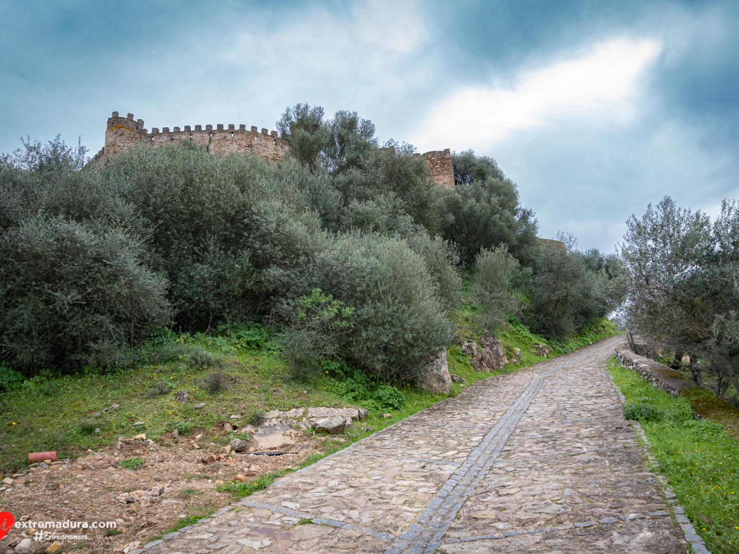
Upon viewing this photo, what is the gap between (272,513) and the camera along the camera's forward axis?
16.6 ft

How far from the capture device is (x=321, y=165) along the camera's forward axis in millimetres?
24806

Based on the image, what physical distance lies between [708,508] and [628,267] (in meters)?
6.90

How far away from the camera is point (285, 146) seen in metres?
30.9

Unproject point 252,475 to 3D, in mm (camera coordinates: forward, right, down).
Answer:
(6587, -1814, 3092)

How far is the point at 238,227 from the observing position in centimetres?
1416

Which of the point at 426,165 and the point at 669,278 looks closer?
the point at 669,278

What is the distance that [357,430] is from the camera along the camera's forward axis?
29.8 feet

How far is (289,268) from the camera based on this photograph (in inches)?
534

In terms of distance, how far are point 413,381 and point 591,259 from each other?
111 feet

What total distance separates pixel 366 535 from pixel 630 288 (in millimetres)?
8574

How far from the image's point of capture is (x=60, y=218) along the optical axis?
32.6 feet

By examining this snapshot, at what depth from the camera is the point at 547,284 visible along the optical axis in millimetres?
25628

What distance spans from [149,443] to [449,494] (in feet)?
16.7

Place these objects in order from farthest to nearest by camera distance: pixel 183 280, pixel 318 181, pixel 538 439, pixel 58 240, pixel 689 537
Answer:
pixel 318 181 > pixel 183 280 > pixel 58 240 > pixel 538 439 > pixel 689 537

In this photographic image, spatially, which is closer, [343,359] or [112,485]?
[112,485]

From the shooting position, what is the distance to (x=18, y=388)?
29.9ft

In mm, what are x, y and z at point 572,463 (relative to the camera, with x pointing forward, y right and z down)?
(6228, 3084, 2826)

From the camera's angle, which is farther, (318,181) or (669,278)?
(318,181)

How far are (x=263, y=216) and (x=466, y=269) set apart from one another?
1684cm

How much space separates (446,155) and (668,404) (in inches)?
1052

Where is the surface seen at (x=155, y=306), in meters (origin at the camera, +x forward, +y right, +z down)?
(10.70, -5.36, 0.73)

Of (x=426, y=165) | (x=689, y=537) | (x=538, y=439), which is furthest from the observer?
(x=426, y=165)
